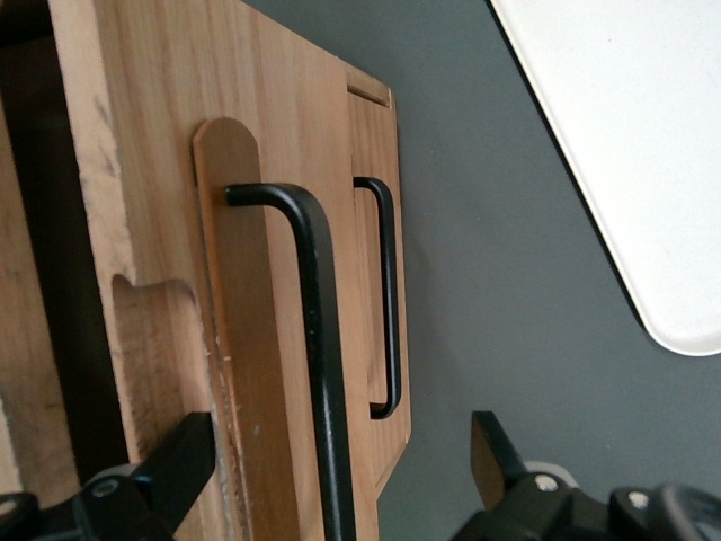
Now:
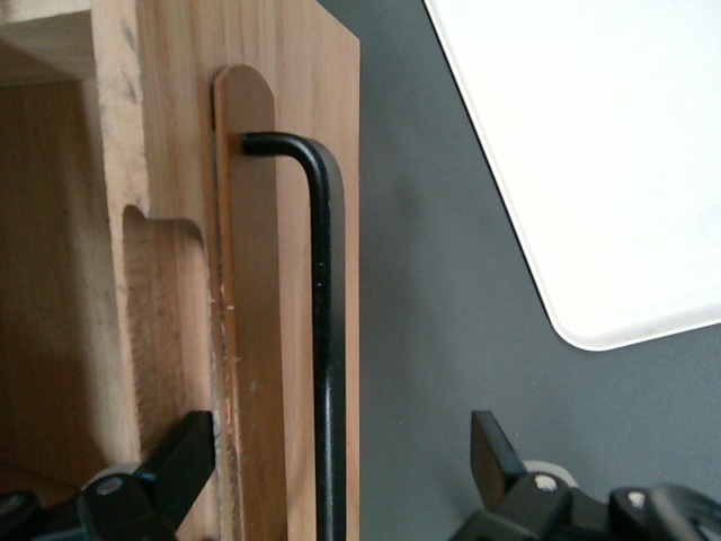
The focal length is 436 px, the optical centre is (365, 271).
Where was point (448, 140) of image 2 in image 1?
[519, 139]
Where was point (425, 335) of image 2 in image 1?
[501, 346]
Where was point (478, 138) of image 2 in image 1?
[552, 135]
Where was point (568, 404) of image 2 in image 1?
[665, 412]
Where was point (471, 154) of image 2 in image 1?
[545, 153]
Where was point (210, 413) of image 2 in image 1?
on the gripper
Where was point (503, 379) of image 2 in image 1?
[589, 389]
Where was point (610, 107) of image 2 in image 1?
[705, 91]
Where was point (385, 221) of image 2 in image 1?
[452, 230]
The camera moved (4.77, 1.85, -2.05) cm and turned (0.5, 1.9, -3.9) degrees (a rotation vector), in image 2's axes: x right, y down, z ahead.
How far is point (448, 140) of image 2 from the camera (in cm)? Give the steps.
In image 1: (519, 139)
Lens distortion: small
With the camera's turn undone = (519, 139) rotated by (-0.5, -1.9, 3.9) degrees = (511, 155)
Disparity in x = 511 - 448 = 63 px
Pixels from centre = 511 - 365 = 146 px
Depth = (focal length * move right - pixels from centre * move ahead) / disparity = (436 * 4.77 - 146 * (-2.05)) / 63 = (2079.72 - (-299.3)) / 63 = 2379.02 / 63 = 37.8 cm
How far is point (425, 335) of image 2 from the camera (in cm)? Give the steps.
In image 1: (501, 346)
Lens distortion: small
With the camera's turn undone = (501, 346) rotated by (-0.5, -1.9, 3.9) degrees = (480, 358)
Disparity in x = 480 - 425 = 55 px
Pixels from centre = 480 - 365 = 115 px
Depth = (focal length * move right - pixels from centre * move ahead) / disparity = (436 * 4.77 - 115 * (-2.05)) / 55 = (2079.72 - (-235.75)) / 55 = 2315.47 / 55 = 42.1 cm
